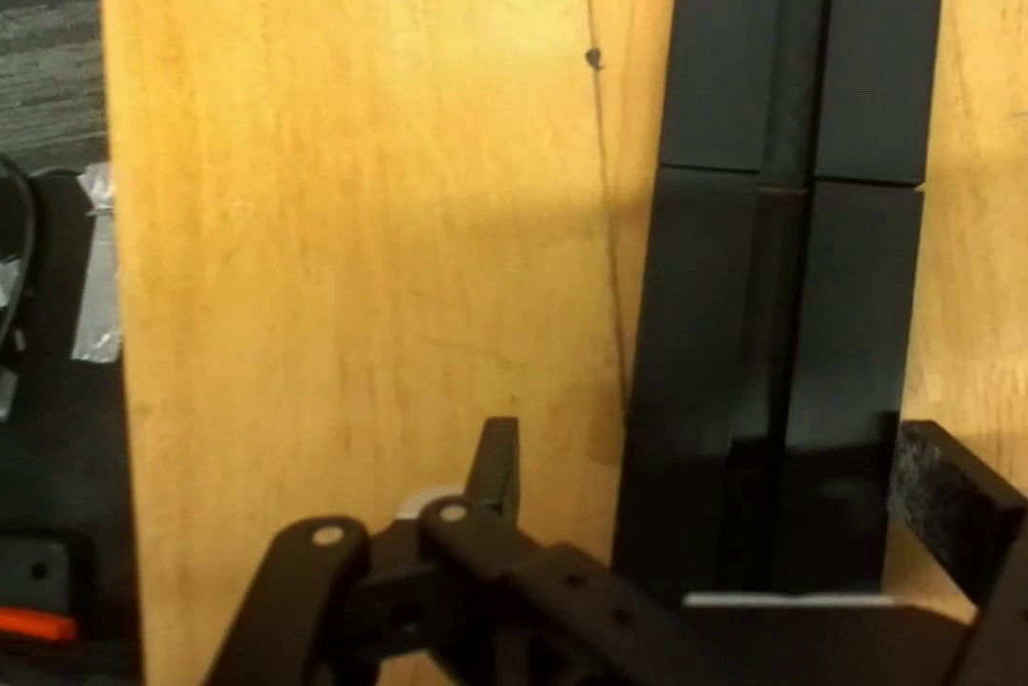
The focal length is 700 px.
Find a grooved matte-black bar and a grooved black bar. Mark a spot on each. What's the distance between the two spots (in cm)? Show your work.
Grooved matte-black bar: at (882, 28), depth ≈ 17.8 cm
Grooved black bar: at (720, 59), depth ≈ 18.1 cm
Gap across the image ≈ 4.1 cm
Depth gap = 18.1 − 17.8 = 0.3 cm
Straight-line distance = √(gap across the image² + depth gap²) = √(4.1² + 0.3²) = 4.1 cm
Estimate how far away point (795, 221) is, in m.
0.180
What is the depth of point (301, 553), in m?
0.100
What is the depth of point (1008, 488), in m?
0.128
